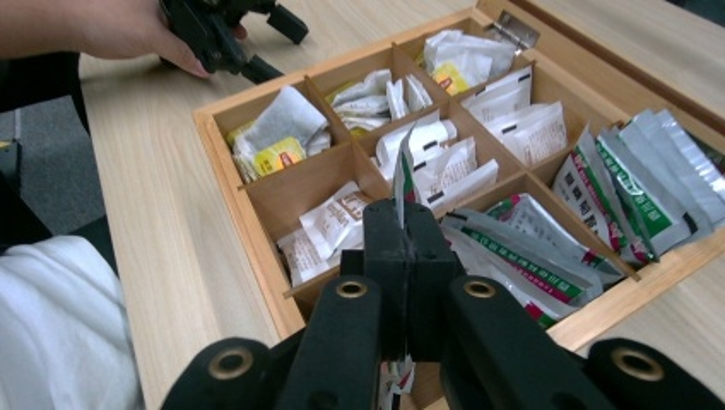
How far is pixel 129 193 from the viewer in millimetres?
304

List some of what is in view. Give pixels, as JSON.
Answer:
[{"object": "tea sachet", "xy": [402, 175]}]

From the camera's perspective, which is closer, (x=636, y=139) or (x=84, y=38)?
(x=636, y=139)

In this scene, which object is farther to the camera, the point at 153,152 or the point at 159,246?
the point at 153,152

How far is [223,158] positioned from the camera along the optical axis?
8.56 inches

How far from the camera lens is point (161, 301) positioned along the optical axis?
25.0cm

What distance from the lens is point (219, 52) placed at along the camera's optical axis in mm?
317

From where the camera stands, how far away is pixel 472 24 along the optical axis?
28.4 centimetres

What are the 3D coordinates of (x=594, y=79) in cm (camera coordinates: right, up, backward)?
(14.6, 7.9, -23.0)

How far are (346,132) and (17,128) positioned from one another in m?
1.737

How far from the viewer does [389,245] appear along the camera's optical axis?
3.41 inches

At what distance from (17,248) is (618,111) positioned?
475 millimetres

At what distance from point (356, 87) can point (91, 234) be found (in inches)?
11.28

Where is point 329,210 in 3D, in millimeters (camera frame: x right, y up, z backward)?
(-20, -3, -231)

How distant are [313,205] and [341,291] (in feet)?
0.581

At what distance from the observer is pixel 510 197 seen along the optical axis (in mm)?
192

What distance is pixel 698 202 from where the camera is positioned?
16.5 cm

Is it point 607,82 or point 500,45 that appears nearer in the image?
point 607,82
